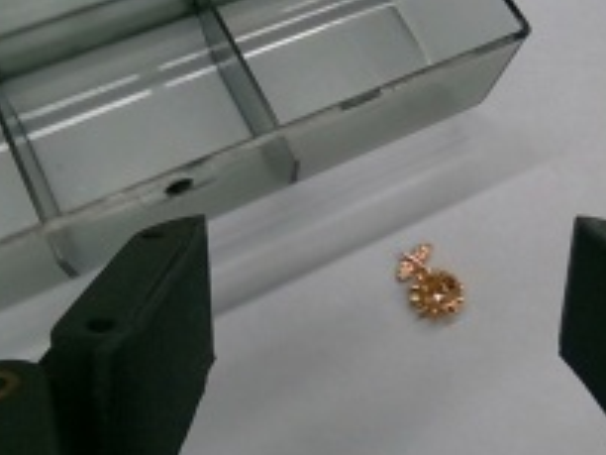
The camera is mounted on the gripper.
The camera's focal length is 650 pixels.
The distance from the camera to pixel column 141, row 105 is 190mm.
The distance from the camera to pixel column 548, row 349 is 174mm.
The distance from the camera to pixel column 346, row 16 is 207mm.
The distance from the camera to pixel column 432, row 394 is 168mm.
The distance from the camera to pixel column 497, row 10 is 161mm.
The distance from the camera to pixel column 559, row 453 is 164mm.
